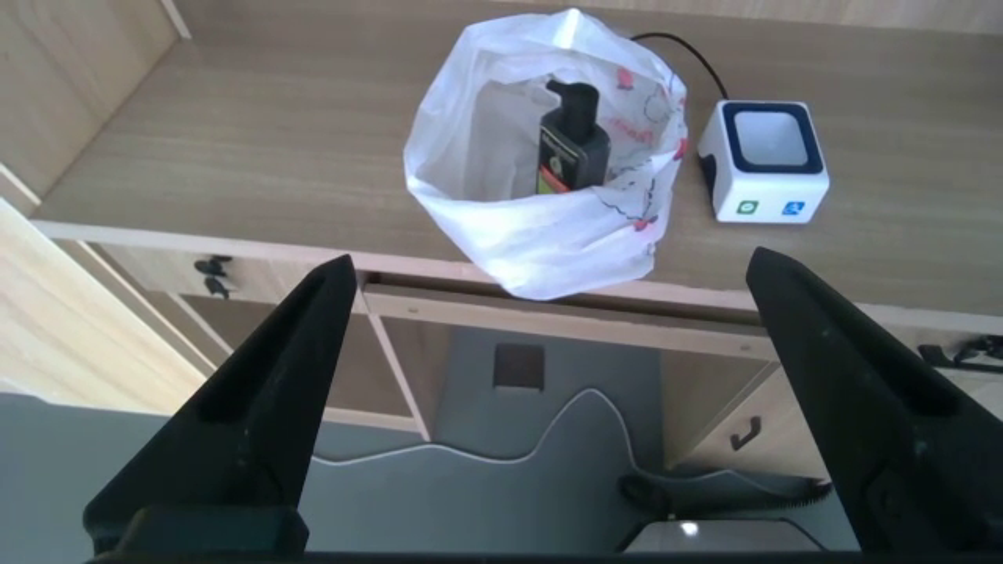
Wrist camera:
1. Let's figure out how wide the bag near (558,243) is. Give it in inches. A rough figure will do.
10 in.
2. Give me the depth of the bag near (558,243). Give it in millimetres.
421 mm.
